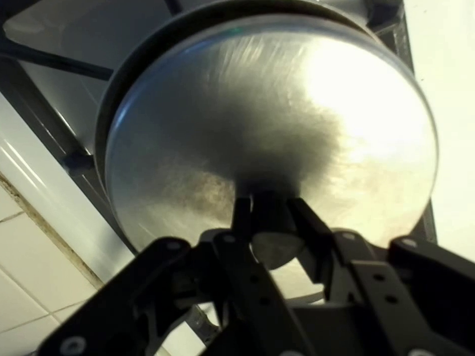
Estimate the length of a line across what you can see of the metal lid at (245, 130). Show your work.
Real size ≈ 13.4 cm
Opposite edges: (109, 133), (433, 128)
Size in the image = √((433 − 109)² + (133 − 128)²) = 324 px
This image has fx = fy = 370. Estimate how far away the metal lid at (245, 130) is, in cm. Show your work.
Depth = focal length × real size ÷ size in the image = 370 × 13.4 ÷ 324 = 15.3 cm
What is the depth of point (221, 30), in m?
0.133
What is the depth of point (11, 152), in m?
0.275
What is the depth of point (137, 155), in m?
0.162
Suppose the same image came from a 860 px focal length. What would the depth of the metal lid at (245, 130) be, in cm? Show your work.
Depth = focal length × real size ÷ size in the image = 860 × 13.4 ÷ 324 = 35.6 cm
